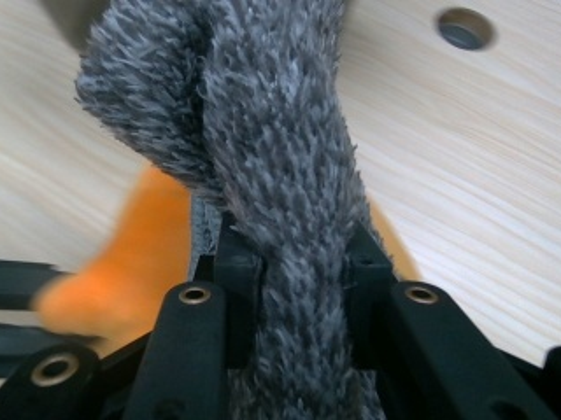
Input: How much depth separates the surface at (337, 168) from the surface at (444, 49)?
1) 23.1 cm
2) 13.9 cm
Output: 1
Input: How much depth separates the surface at (100, 188) from the surface at (402, 41)?
1) 5.1 cm
2) 11.8 cm
3) 7.8 cm
Output: 3
Input: How much depth separates the surface at (270, 98) from the surface at (489, 294)?
1) 4.2 cm
2) 15.8 cm
3) 8.1 cm
4) 30.9 cm
Output: 2
Input: Estimate the camera's range to the surface at (339, 384).
1) 7.3 cm
2) 1.8 cm
3) 3.6 cm
Output: 1
